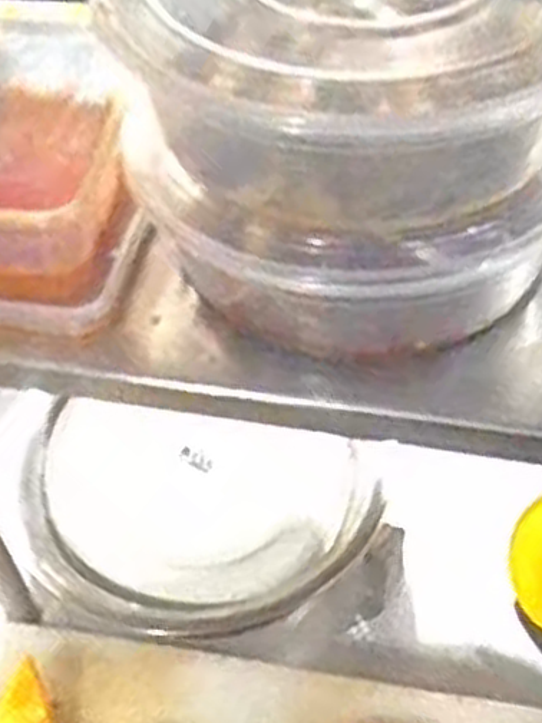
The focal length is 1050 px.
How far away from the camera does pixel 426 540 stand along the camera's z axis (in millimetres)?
779

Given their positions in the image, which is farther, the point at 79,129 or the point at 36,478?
the point at 36,478

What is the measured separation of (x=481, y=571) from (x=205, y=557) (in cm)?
21.0

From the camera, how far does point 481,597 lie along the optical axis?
0.784m

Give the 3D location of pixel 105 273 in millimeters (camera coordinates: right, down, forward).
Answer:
(-85, -45, 549)

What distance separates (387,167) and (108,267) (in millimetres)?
161

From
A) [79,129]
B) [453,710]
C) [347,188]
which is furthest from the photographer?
[453,710]

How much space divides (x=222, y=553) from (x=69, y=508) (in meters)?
0.124

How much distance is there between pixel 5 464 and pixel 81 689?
18.0 centimetres

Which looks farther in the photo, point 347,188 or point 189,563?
point 189,563

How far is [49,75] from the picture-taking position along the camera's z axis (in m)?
0.551

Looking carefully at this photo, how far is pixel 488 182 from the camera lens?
1.574 ft

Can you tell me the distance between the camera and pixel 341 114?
469mm

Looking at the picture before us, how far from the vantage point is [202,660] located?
0.744m

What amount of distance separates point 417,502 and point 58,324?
13.33 inches

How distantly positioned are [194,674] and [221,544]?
0.313 feet

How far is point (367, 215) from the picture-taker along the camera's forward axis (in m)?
0.480

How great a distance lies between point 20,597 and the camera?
784 millimetres

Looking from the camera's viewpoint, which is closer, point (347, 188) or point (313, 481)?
point (347, 188)

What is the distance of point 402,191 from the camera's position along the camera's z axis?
0.476 meters

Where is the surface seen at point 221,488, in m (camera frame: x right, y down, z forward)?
(-0.036, 0.092, 0.757)

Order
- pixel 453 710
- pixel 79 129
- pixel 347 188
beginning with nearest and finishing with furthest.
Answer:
pixel 347 188, pixel 79 129, pixel 453 710

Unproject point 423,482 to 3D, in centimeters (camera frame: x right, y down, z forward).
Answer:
(11.2, 8.9, 76.6)
